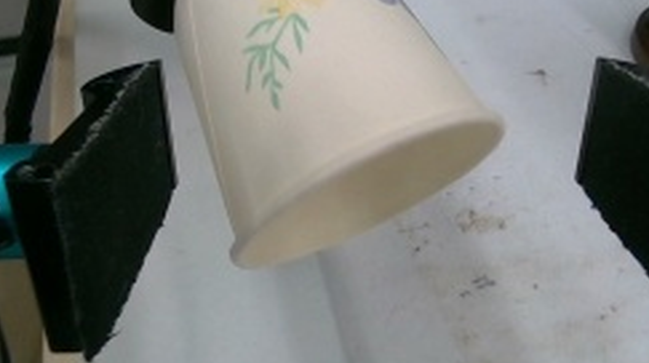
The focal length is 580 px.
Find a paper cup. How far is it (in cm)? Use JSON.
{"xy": [348, 124], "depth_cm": 10.8}
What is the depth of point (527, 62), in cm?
33.9
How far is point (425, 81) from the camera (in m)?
0.11
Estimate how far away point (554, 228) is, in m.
0.26
